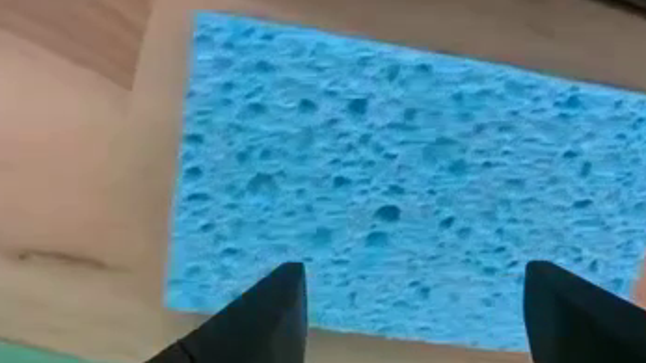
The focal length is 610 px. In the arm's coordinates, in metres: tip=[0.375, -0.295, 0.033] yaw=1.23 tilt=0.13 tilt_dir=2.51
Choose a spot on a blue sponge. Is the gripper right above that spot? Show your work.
Blue sponge: at (403, 166)
Where the gripper would land: (419, 259)
Error right in the picture: about -0.003 m
Error up in the picture: about 0.021 m
Picture right, in the arm's axes = (cos(yaw), sin(yaw)) = (cos(1.23), sin(1.23)) = (0.334, 0.942)
Picture up, in the arm's axes = (-sin(yaw), cos(yaw)) = (-0.942, 0.334)
Move = error right * picture right + error up * picture up = -0.003 * (0.334, 0.942) + 0.021 * (-0.942, 0.334) = (-0.021, 0.004) m
Goal = tip + move = (0.375, -0.295) + (-0.021, 0.004) = (0.354, -0.291) m
Distance to move = sqrt((-0.021)^2 + 0.004^2) = 0.021 m
Lined up (within 0.02 m)? 0.021 >= 0.02, so no
